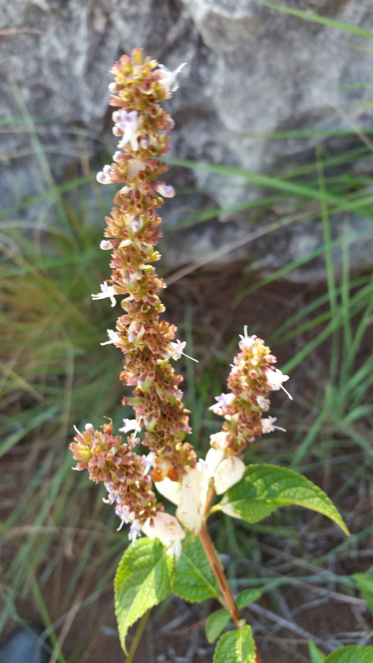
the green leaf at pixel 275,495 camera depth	266 mm.
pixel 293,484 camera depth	265 mm.
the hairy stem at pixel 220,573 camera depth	264 mm.
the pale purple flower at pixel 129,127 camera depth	213 mm.
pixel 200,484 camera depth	261 mm.
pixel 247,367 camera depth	242 mm.
